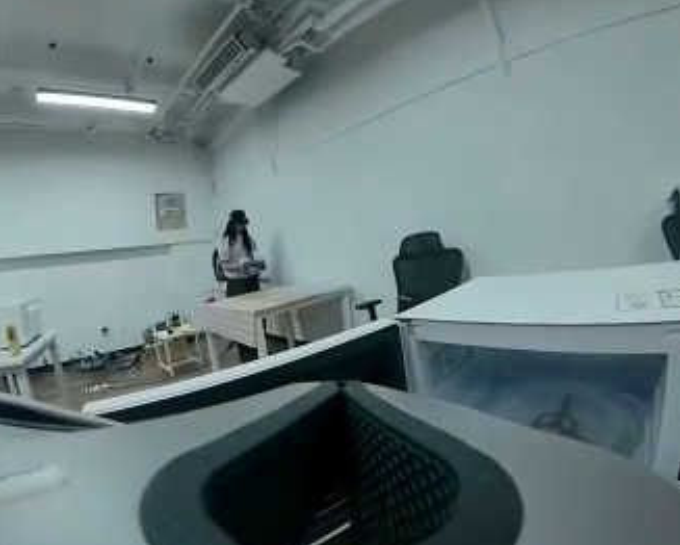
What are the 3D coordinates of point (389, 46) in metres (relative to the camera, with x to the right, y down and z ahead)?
(0.417, -1.875, 2.212)

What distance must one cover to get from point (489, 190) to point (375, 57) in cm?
155.1

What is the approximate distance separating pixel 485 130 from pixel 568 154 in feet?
1.850

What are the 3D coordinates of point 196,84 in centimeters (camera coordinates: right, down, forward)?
(-150.6, -191.0, 274.4)

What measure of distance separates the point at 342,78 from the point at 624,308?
9.951 ft

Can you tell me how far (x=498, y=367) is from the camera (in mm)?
566

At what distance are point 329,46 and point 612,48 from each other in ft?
8.077

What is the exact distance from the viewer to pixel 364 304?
1.983m

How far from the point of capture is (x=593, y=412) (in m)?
0.387

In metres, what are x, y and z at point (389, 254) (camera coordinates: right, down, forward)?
(0.408, -0.142, 2.547)

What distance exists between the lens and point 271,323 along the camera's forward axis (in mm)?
3788

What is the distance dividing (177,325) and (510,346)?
3.676m

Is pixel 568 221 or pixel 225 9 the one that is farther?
pixel 225 9

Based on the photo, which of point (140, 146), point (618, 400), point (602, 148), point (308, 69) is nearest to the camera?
point (618, 400)

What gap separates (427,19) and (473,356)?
255.1cm

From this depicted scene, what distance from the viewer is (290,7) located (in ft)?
7.000

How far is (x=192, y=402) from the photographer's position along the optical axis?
27.2 cm

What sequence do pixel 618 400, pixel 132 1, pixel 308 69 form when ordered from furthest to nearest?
pixel 308 69 → pixel 132 1 → pixel 618 400

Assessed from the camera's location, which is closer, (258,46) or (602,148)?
(602,148)

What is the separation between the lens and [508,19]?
1540 mm

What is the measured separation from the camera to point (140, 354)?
11.962ft

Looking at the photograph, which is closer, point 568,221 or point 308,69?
point 568,221

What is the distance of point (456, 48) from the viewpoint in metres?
1.842
